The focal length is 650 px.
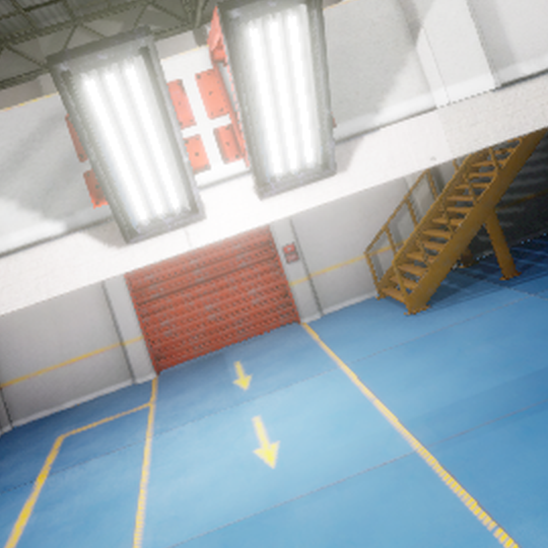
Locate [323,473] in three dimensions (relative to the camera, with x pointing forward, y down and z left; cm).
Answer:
(954, 255, -61)

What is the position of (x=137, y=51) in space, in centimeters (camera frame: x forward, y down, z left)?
(342, -124, 77)

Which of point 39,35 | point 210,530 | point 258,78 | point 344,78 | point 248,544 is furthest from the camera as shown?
point 39,35

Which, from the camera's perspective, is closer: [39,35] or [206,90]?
[206,90]

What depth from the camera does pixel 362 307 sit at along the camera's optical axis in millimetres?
16764

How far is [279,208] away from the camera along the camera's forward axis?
4810 mm

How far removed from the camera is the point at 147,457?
12021 millimetres

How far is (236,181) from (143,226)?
759 mm

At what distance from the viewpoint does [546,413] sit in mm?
9211

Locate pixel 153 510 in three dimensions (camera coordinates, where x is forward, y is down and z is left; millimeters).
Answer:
(10090, 3247, 1781)

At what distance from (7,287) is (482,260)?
48.1ft

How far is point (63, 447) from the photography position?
13.9 meters

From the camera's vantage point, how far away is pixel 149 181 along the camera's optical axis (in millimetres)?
4213

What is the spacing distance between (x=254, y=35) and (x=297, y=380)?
33.6ft

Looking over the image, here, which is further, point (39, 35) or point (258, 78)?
point (39, 35)

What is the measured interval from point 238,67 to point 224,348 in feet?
45.7

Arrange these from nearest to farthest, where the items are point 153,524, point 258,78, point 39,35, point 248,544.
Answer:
1. point 258,78
2. point 248,544
3. point 153,524
4. point 39,35

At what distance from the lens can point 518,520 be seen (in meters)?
7.40

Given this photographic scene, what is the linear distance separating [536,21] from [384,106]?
145 cm

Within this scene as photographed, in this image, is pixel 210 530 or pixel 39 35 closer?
pixel 210 530

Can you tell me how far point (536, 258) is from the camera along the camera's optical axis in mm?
15978

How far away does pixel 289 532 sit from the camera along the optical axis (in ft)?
27.8

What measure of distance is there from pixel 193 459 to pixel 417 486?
410cm
